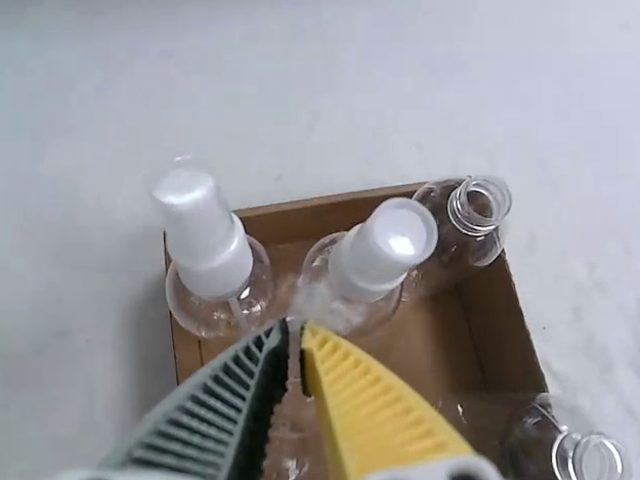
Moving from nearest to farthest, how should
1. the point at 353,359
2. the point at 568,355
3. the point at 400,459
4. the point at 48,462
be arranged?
the point at 400,459 → the point at 353,359 → the point at 48,462 → the point at 568,355

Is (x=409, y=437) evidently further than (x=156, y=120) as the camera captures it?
No

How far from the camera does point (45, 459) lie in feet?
0.72

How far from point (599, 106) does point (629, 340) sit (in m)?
0.16

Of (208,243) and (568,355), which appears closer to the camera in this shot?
(208,243)

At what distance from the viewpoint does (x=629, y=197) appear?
0.985 ft

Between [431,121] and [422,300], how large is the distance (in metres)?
0.12

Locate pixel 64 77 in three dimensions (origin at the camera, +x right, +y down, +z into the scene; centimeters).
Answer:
(-15.5, -9.9, 28.2)

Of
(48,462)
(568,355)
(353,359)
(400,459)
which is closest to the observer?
(400,459)

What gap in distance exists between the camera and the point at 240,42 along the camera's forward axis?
0.994ft

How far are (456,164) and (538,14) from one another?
146 millimetres

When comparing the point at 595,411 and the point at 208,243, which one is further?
the point at 595,411

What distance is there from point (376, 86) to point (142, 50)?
150mm

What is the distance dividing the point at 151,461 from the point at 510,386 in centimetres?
19.8

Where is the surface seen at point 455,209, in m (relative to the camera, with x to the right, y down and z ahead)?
(0.054, -0.012, 0.185)

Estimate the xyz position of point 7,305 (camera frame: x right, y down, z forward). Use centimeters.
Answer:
(-16.0, 3.4, 23.8)

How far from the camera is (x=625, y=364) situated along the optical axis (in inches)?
10.53

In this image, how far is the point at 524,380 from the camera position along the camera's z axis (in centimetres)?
21.8

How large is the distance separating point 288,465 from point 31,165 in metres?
0.21

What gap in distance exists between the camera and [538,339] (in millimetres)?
265

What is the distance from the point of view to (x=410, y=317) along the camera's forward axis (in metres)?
0.26

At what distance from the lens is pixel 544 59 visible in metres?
0.33

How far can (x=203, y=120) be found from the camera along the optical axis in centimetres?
28.3
